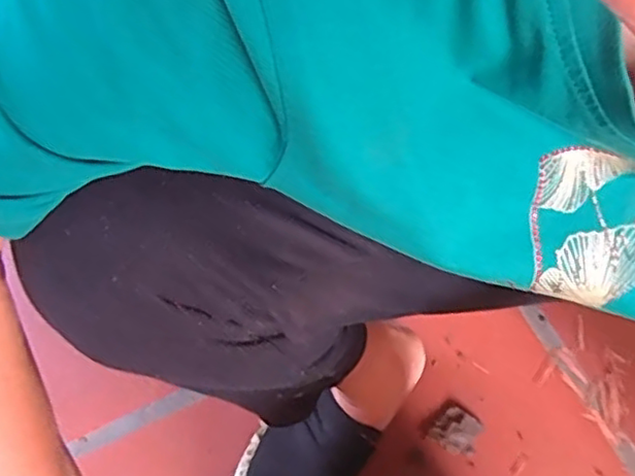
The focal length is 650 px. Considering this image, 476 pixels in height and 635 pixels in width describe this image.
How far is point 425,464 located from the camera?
23.43 inches

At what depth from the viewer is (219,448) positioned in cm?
61.5

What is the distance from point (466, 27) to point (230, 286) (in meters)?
0.12

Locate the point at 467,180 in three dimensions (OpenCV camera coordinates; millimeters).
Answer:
(55, -21, 241)

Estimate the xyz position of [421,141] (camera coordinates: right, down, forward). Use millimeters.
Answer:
(35, -33, 219)

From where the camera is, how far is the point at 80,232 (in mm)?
223

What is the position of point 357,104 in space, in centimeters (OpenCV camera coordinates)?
(1.2, -4.0, 19.4)

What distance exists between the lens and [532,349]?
0.65 m

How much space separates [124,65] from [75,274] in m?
0.08

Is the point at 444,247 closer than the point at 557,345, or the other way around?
the point at 444,247

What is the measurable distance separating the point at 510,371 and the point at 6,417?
1.570ft

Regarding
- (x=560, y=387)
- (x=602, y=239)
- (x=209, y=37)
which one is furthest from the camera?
(x=560, y=387)

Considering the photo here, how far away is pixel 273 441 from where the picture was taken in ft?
1.91

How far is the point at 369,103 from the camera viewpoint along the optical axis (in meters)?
0.20

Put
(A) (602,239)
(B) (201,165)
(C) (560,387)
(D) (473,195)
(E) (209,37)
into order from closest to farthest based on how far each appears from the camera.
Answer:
(E) (209,37), (B) (201,165), (D) (473,195), (A) (602,239), (C) (560,387)

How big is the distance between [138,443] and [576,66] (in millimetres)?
546

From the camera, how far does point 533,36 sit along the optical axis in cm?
19.7

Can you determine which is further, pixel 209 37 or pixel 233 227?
pixel 233 227

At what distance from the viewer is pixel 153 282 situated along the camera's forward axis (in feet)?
0.75

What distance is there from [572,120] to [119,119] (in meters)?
0.14

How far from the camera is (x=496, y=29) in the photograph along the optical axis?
0.658 ft

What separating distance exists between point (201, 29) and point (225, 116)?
3.2 cm

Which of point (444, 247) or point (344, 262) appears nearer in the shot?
point (444, 247)
